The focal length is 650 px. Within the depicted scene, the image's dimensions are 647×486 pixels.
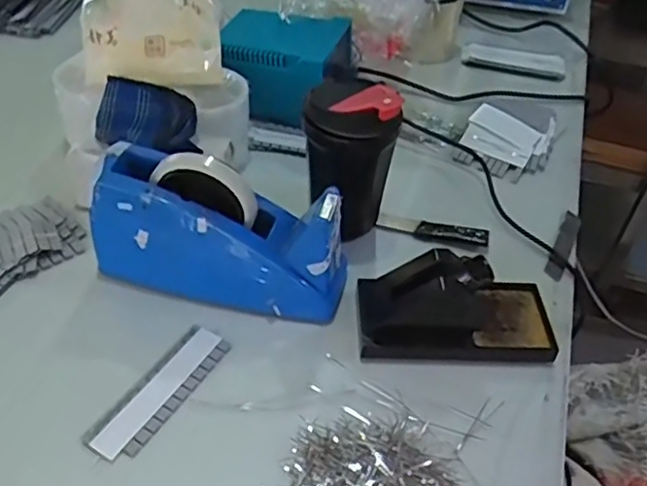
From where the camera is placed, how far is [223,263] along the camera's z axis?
0.535m

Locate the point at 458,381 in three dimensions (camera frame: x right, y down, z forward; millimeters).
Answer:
(108, 111, 519)

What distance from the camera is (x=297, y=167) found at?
2.300ft

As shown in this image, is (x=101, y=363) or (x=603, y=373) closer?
(x=101, y=363)

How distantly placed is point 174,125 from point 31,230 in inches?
6.46

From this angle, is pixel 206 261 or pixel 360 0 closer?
pixel 206 261

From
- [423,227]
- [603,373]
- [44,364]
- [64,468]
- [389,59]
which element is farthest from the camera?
[603,373]

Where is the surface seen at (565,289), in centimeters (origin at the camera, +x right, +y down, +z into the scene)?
(22.7, 4.3, 60.5)

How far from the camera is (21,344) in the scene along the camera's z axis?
516 millimetres

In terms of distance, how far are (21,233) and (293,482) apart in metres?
0.344

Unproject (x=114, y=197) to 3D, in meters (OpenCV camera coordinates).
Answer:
(-0.168, -0.036, 0.517)

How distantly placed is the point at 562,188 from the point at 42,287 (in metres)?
0.555

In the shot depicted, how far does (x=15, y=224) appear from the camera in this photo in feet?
1.982

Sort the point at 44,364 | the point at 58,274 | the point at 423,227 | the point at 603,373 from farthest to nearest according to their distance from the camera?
1. the point at 603,373
2. the point at 423,227
3. the point at 58,274
4. the point at 44,364

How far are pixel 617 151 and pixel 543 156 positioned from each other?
0.720m

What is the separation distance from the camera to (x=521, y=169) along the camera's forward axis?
73.3 centimetres

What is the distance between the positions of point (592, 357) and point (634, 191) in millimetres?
459

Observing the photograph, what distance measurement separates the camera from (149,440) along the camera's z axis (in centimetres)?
46.3

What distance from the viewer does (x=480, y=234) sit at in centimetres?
63.0

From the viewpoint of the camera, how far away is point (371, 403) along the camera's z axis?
49.5 centimetres

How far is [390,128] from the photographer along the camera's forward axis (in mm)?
543

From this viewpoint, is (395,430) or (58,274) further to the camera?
(58,274)

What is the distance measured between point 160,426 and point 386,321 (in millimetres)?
195
